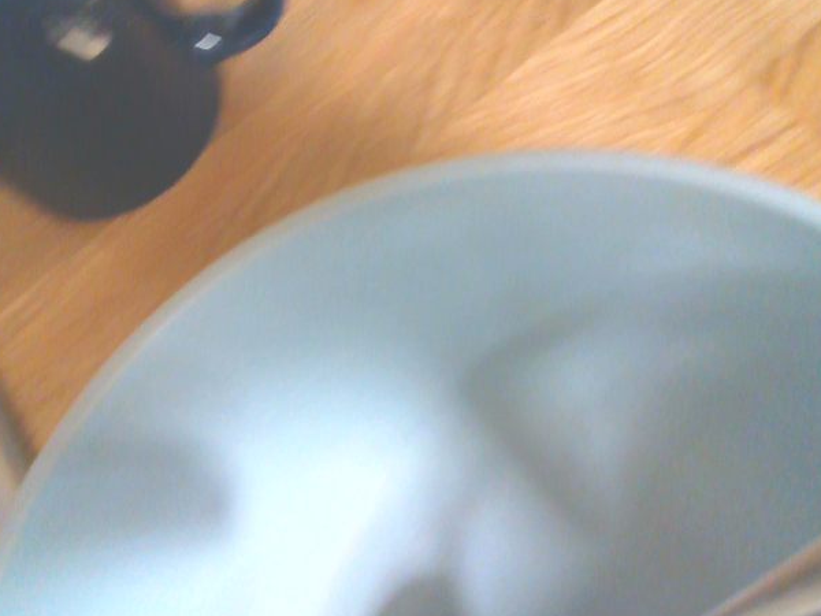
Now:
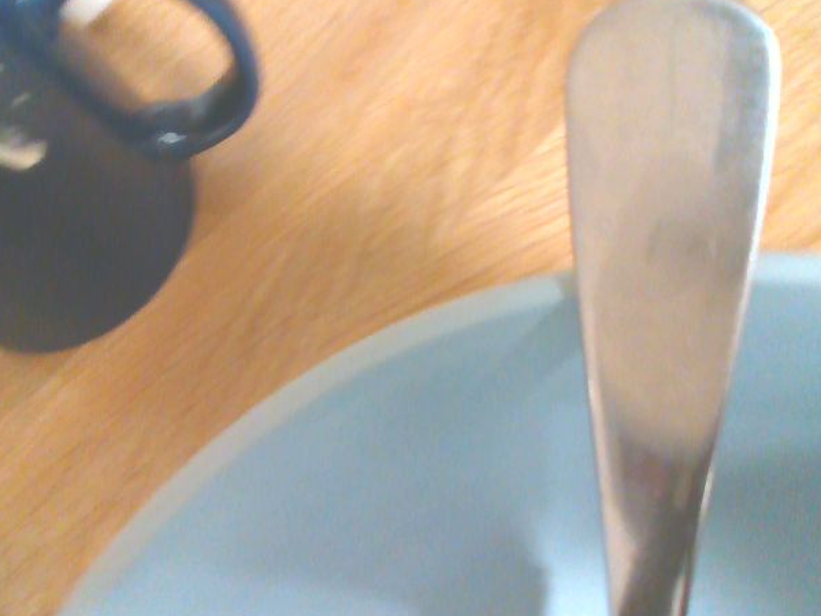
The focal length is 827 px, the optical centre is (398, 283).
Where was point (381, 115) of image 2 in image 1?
[383, 37]
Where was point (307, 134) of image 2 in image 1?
[318, 50]
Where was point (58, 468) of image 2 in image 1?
[90, 316]
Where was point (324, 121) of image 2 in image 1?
[334, 39]
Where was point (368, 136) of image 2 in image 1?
[371, 55]
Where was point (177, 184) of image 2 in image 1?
[202, 85]
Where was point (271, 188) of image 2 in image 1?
[283, 95]
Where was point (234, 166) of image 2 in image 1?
[254, 74]
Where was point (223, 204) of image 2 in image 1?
[242, 106]
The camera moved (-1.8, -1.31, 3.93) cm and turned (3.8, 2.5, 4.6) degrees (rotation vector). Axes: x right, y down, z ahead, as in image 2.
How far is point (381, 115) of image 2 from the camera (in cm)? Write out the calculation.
Match in image 1: (383, 37)
Lens distortion: small
Without the rotation = (383, 37) rotated by (-3.8, -2.5, -4.6) degrees = (330, 98)
Shift in x = 330 - 381 = -51 px
Pixels from centre = 330 - 398 = -68 px
Depth = (focal length * move right - pixels from centre * move ahead) / shift = (827 * (-1.8) - (-68) * 3.93) / (-51) = (-1488.6 - (-267.24)) / (-51) = -1221.36 / (-51) = 23.9 cm
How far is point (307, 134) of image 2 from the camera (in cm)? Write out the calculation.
Match in image 1: (318, 50)
Lens distortion: small
Without the rotation = (318, 50) rotated by (-3.8, -2.5, -4.6) degrees = (267, 115)
Shift in x = 267 - 307 = -40 px
Pixels from centre = 267 - 398 = -131 px
Depth = (focal length * move right - pixels from centre * move ahead) / shift = (827 * (-1.8) - (-131) * 3.93) / (-40) = (-1488.6 - (-514.83)) / (-40) = -973.77 / (-40) = 24.3 cm
